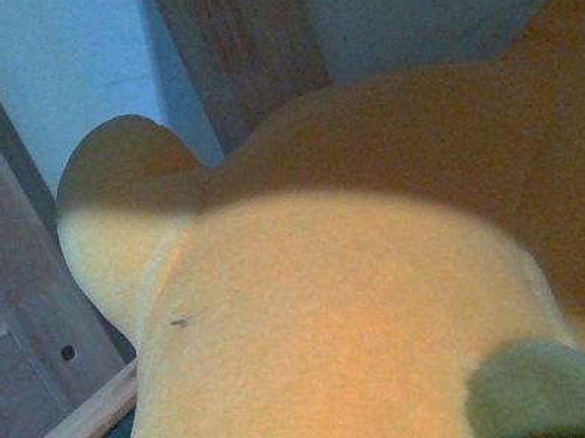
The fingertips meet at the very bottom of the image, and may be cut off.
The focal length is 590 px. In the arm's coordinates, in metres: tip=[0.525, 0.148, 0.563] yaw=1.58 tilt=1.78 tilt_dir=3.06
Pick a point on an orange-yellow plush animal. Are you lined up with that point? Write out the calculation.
Orange-yellow plush animal: pixel (327, 405)
Where the gripper would land if it went straight down: (329, 422)
Offset right in the picture ≈ 0.006 m
Offset up in the picture ≈ -0.035 m (measured in the arm's xy plane; from this camera angle, the point appears above the landing spot)
Picture right, in the arm's axes = (cos(yaw), sin(yaw)) = (cos(1.58), sin(1.58)) = (-0.009, 1.000)
Picture up, in the arm's axes = (-sin(yaw), cos(yaw)) = (-1.000, -0.009)
Move = offset right · picture right + offset up · picture up = 0.006 · (-0.009, 1.000) + (-0.035) · (-1.000, -0.009) = (0.035, 0.006) m
New position = tip + move = (0.525, 0.148) + (0.035, 0.006) = (0.560, 0.154) m
Distance to move = √(0.035² + 0.006²) = 0.036 m
Lined up (within 0.02 m)? 0.036 ≥ 0.02, so no
